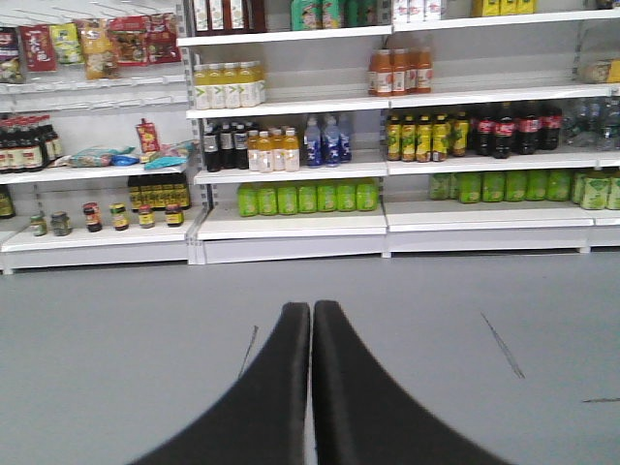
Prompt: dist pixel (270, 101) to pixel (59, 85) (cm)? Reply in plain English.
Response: The distance separating pixel (270, 101) and pixel (59, 85) is roughly 103.3 centimetres.

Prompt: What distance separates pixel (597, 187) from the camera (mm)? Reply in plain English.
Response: The estimated depth of pixel (597, 187) from the camera is 2119 millimetres.

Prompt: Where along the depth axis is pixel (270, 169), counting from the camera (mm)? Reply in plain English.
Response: Pixel (270, 169) appears at a camera distance of 2164 millimetres.

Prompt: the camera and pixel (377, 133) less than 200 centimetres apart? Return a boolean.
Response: False

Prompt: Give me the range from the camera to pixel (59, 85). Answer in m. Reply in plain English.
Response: Along the camera's viewing axis, pixel (59, 85) is 2.335 metres out.

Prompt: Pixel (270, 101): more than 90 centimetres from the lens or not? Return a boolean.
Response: True

